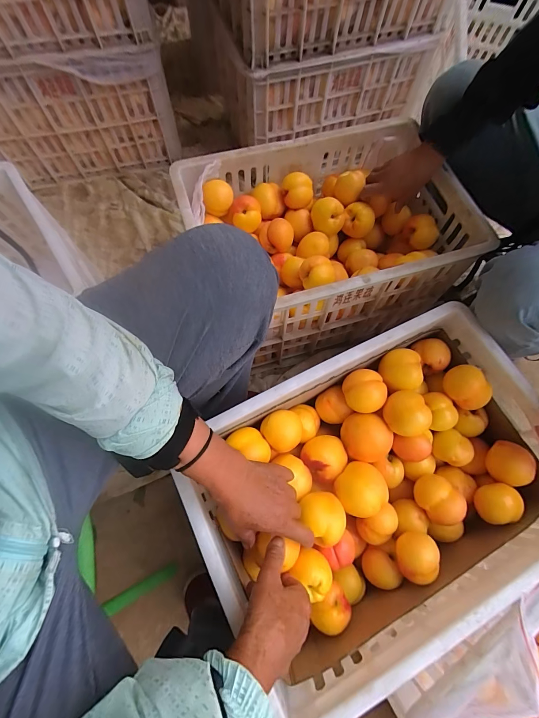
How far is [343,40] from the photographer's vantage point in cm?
69.4

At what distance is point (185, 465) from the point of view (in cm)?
32.8

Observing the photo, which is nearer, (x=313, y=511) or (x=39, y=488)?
(x=39, y=488)

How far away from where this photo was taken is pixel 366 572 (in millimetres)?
489

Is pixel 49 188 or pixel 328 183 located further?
pixel 49 188

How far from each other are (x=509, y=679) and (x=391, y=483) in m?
0.23

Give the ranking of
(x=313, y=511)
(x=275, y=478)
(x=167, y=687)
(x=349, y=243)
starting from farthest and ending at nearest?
(x=349, y=243) > (x=313, y=511) > (x=275, y=478) > (x=167, y=687)

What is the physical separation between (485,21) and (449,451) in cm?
139.4

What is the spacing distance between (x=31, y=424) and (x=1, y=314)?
148 millimetres

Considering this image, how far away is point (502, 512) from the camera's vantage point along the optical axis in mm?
460

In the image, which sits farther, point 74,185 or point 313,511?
point 74,185

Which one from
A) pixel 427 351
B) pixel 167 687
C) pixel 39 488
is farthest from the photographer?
pixel 427 351

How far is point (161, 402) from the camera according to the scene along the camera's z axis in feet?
0.98

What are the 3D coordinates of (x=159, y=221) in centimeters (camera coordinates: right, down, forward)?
(-30.4, -38.1, 87.2)

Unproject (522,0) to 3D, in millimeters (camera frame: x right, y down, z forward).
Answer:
(772, -1092, 959)

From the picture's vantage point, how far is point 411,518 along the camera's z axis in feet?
1.59

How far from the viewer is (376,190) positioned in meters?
0.62

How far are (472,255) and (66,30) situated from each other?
2.864 feet

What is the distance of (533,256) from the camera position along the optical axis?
0.41 m

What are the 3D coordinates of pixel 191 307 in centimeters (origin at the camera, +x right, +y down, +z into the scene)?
(-7.5, -4.9, 30.0)

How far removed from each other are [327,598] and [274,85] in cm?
98.6

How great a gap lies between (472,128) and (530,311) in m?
0.35

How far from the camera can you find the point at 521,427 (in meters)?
0.49
